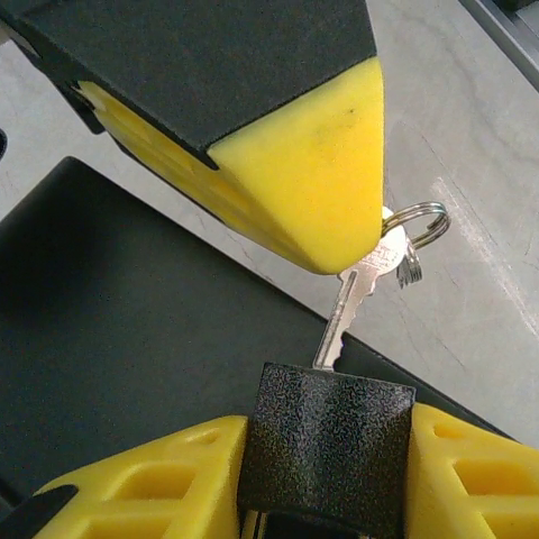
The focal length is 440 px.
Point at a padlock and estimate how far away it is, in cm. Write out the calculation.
Location: (327, 444)
Opposite edges: (246, 438), (405, 463)
Size in the image = √((405 - 246)² + (463 - 438)²) = 161 px
Real size ≈ 3.0 cm
Distance = focal length · real size / size in the image = 440 · 3.0 / 161 = 8.2 cm
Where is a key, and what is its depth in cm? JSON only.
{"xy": [344, 309], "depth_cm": 10.0}
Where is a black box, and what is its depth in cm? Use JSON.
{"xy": [102, 314], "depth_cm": 11.0}
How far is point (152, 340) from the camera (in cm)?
10.7
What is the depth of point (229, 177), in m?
0.074
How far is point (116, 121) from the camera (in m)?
0.090
